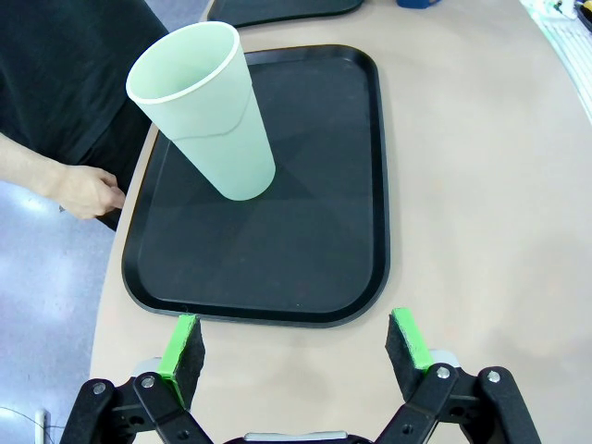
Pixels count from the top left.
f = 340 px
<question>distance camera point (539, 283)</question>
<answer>25.3 centimetres</answer>
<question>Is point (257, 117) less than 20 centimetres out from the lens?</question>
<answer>no</answer>
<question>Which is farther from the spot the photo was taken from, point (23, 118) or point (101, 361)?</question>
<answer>point (23, 118)</answer>
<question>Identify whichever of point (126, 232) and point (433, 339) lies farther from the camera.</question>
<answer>point (126, 232)</answer>
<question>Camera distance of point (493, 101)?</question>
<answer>33.6 centimetres</answer>
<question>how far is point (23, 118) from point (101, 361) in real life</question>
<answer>35.7 centimetres</answer>
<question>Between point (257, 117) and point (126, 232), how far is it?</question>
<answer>20.4 centimetres</answer>
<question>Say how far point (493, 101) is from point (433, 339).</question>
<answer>28.8 centimetres</answer>
